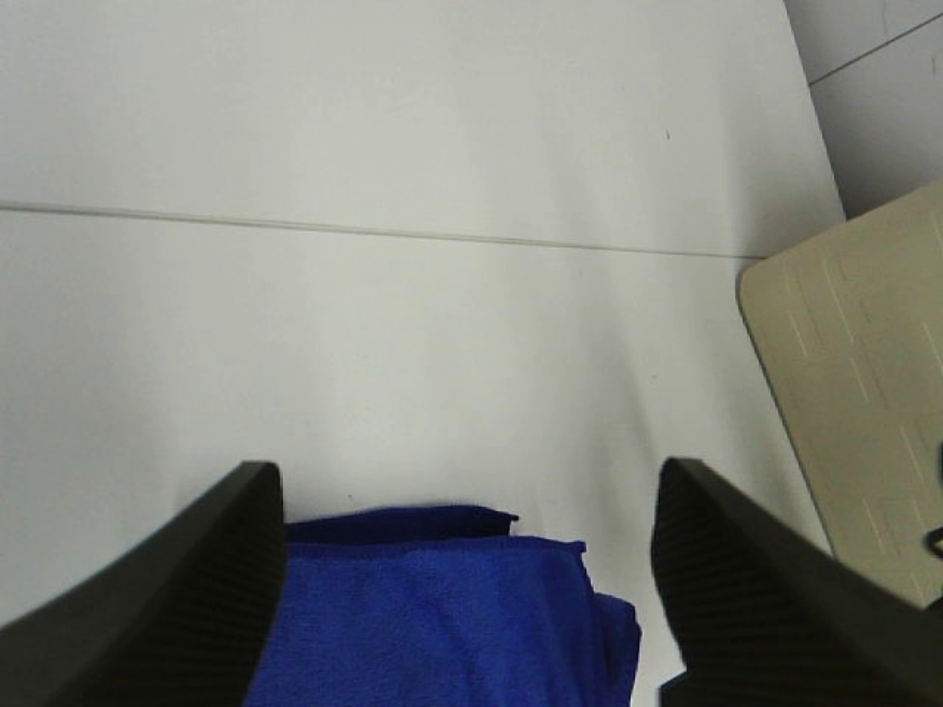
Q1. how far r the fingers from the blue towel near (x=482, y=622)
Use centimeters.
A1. 20.1 cm

